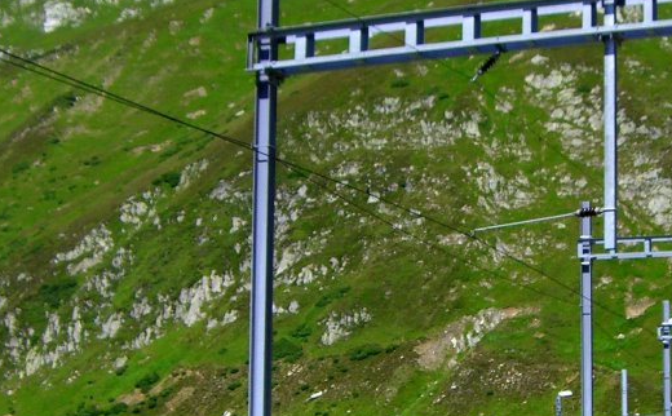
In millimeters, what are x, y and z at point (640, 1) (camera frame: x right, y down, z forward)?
(5130, -3469, 24260)

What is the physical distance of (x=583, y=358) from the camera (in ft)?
125

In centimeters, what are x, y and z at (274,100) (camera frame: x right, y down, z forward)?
(-103, -181, 2423)

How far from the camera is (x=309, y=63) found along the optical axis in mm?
23623

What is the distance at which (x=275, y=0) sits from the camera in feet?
76.3

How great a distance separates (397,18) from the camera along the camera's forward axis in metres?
23.9

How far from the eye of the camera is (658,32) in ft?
73.6

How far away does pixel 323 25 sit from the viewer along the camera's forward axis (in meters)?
23.3

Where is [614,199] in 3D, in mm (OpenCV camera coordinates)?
(4757, -144, 24421)

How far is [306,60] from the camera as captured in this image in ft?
77.7

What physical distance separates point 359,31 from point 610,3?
4.18 metres

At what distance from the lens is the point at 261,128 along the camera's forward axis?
76.5ft

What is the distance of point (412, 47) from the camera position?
23195 mm

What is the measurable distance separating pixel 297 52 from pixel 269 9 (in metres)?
1.03
